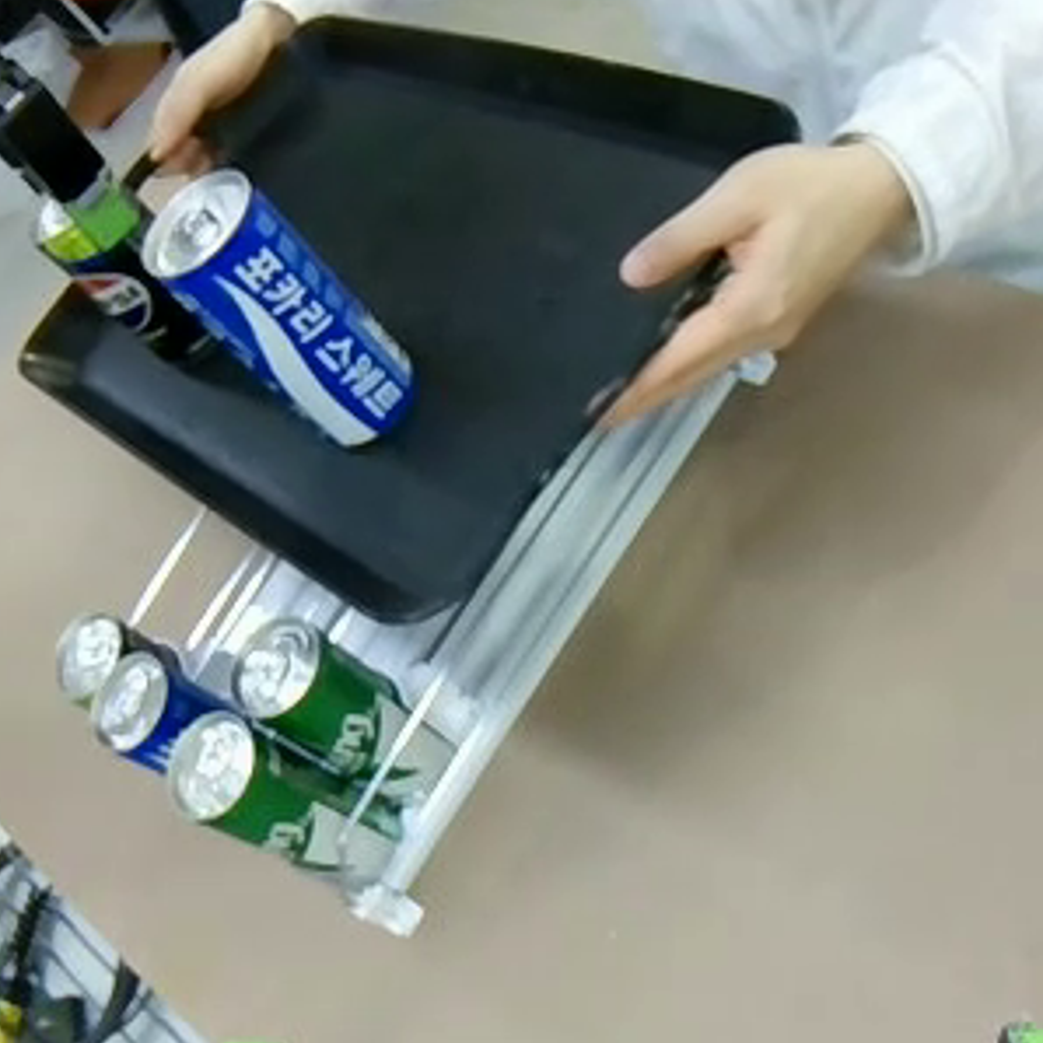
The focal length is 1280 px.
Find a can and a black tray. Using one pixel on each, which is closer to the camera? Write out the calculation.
Can: at (239, 785), depth ≈ 54.9 cm
Black tray: at (474, 176), depth ≈ 62.0 cm
Comparison: 54.9 < 62.0
Closer: can
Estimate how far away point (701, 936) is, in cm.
62.9
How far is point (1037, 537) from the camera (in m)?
0.613
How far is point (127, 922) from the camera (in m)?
0.816
